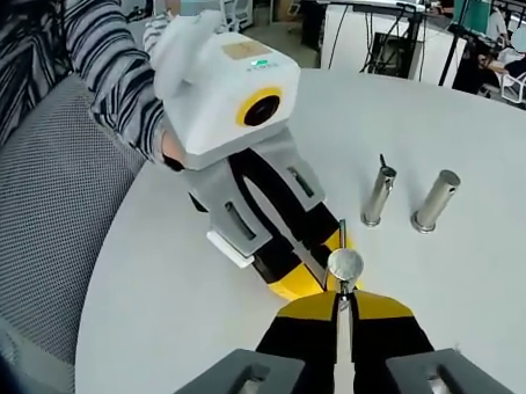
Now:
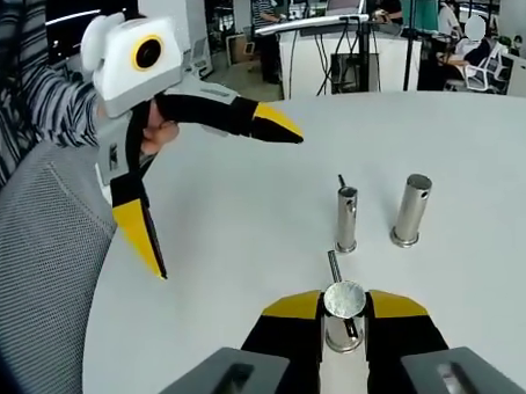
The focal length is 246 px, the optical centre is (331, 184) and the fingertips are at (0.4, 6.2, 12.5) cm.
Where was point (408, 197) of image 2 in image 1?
[437, 189]
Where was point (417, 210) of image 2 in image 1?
[441, 202]
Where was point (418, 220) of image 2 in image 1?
[439, 211]
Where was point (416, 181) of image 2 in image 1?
[447, 176]
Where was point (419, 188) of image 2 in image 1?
[449, 183]
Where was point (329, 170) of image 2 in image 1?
[366, 146]
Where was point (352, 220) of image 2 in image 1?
[384, 197]
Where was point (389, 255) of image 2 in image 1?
[407, 237]
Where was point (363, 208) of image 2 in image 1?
[394, 188]
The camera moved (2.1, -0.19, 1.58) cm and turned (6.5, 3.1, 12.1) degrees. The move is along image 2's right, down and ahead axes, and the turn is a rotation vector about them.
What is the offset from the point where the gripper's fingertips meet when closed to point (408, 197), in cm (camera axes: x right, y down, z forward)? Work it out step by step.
In image 1: (437, 189)
Lens distortion: too large to triangulate
Depth ≈ 18.0 cm
Right of the camera ≈ 5.9 cm
Down from the camera ≈ 1.0 cm
From the fingertips = (right, down, depth) − fingertips = (5.9, 1.0, 18.0) − (0.4, 6.2, 12.5) = (5.5, -5.2, 5.5) cm
Between the fingers? no
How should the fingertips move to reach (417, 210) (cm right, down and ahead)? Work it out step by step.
In image 1: (441, 202)
Lens distortion: too large to triangulate
Depth ≈ 18.2 cm
Right of the camera ≈ 6.7 cm
Down from the camera ≈ 2.0 cm
From the fingertips = (right, down, depth) − fingertips = (6.7, 2.0, 18.2) − (0.4, 6.2, 12.5) = (6.3, -4.2, 5.7) cm
Between the fingers? no
